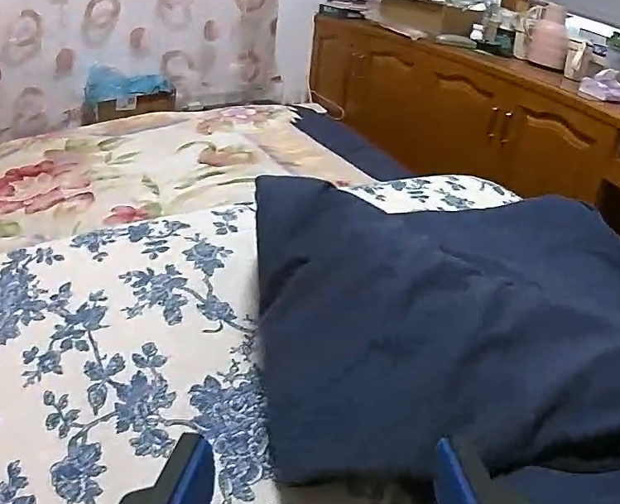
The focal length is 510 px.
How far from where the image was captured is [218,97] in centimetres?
208.9

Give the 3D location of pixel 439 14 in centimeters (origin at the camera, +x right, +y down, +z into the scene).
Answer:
(43.5, -83.7, 159.8)

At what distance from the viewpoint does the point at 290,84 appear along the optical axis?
228.3 cm

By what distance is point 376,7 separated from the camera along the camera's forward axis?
1829 mm

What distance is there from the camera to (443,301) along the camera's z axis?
20.8cm

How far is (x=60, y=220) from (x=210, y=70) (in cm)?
133.7

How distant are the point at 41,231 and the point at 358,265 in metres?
0.806

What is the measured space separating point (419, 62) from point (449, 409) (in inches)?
67.83

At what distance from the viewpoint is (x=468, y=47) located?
1630mm

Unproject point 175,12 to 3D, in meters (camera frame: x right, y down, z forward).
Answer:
(-0.537, -0.972, 1.835)

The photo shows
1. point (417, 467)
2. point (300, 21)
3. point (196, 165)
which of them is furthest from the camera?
point (300, 21)

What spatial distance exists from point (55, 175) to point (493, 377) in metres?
1.105

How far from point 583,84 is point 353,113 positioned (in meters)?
1.053

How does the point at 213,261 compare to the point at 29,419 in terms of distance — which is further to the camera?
the point at 213,261

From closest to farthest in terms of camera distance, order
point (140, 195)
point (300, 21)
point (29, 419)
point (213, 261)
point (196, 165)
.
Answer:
point (29, 419), point (213, 261), point (140, 195), point (196, 165), point (300, 21)

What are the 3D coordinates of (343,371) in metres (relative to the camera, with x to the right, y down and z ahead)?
(0.013, 0.045, 0.191)

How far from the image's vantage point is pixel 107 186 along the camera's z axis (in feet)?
3.309

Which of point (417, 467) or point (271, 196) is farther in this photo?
point (271, 196)

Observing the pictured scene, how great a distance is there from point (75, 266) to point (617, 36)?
166.9 centimetres

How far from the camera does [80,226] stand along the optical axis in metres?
0.860

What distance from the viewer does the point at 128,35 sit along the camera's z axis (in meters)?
1.792

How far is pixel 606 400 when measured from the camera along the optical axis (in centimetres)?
18.7

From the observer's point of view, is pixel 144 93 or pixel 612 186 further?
pixel 144 93
